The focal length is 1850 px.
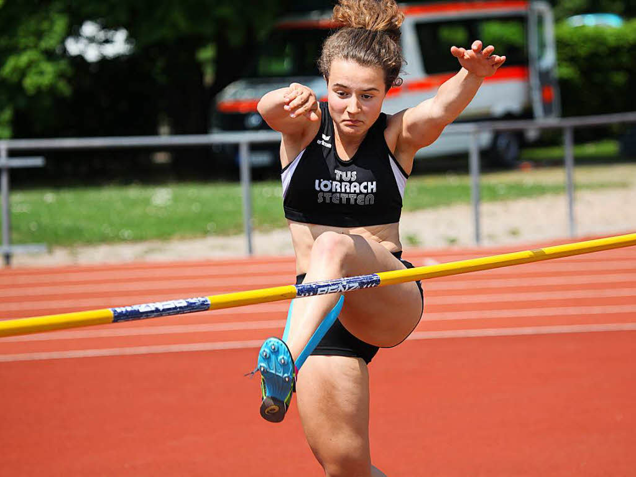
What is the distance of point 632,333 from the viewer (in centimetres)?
1439

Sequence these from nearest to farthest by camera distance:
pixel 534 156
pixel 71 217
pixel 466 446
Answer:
pixel 466 446, pixel 71 217, pixel 534 156

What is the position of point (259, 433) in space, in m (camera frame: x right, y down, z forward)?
(-0.32, 1.07, 10.19)

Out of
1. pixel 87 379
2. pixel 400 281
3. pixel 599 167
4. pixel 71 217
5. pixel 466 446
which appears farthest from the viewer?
pixel 599 167

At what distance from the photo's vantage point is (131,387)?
481 inches

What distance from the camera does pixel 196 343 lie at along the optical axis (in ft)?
48.3

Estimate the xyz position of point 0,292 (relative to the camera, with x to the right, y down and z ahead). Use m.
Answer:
(-3.05, 0.52, 17.83)

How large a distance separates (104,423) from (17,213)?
14396mm

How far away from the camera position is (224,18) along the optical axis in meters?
33.3

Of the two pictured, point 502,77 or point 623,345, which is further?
point 502,77

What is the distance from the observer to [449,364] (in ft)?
42.2

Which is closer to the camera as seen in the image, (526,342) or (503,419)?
(503,419)

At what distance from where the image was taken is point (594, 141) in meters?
43.1

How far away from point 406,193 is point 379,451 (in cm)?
1788

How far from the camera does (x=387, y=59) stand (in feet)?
21.7

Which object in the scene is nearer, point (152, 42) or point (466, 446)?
point (466, 446)

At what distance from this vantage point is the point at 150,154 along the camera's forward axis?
35749 millimetres

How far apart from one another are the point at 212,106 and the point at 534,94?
254 inches

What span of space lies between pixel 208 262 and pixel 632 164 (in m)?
14.9

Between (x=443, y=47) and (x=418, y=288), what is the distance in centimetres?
2750

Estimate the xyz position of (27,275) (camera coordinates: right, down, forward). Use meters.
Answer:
(-2.95, 0.37, 18.77)

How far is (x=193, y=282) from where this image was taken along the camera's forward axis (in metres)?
18.0

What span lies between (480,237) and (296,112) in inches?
578
